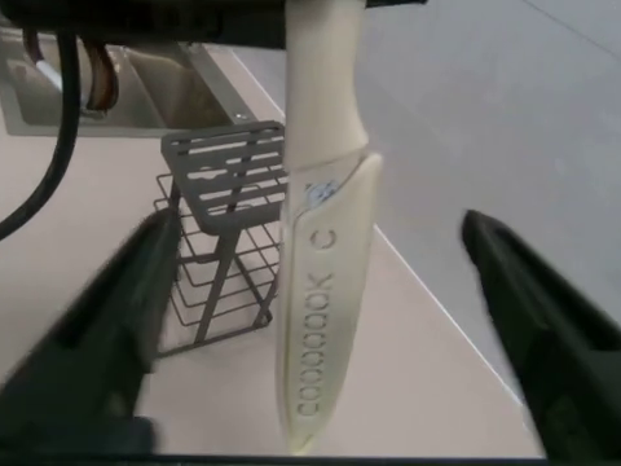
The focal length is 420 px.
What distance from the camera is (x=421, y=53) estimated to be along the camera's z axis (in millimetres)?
624

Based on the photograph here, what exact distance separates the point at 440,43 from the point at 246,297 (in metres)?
0.439

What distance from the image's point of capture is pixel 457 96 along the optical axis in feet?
1.938

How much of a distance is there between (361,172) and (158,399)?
37.0cm

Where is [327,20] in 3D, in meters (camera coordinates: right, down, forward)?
(0.004, -0.049, 0.097)

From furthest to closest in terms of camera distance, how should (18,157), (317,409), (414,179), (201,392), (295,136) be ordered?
(414,179), (18,157), (201,392), (317,409), (295,136)

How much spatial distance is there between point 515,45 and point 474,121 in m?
0.099

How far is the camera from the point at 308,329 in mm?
124

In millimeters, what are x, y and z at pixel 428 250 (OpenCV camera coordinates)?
(180, 26, 660)

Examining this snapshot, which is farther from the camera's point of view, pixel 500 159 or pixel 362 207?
pixel 500 159

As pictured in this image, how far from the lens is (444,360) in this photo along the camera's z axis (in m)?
0.613

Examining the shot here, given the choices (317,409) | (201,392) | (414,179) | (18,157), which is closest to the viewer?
(317,409)

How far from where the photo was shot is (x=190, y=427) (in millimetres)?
393

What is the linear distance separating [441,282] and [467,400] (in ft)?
0.549

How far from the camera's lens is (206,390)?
42.4cm

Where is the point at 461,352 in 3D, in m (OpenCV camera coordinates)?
(0.221, 0.176, 0.636)

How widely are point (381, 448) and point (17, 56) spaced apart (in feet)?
2.631

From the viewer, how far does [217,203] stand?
32.5cm

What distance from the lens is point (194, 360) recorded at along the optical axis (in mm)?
439

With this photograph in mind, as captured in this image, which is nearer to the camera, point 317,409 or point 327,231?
point 327,231

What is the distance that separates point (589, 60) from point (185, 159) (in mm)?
443

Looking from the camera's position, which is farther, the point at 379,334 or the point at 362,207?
the point at 379,334

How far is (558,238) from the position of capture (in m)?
0.517
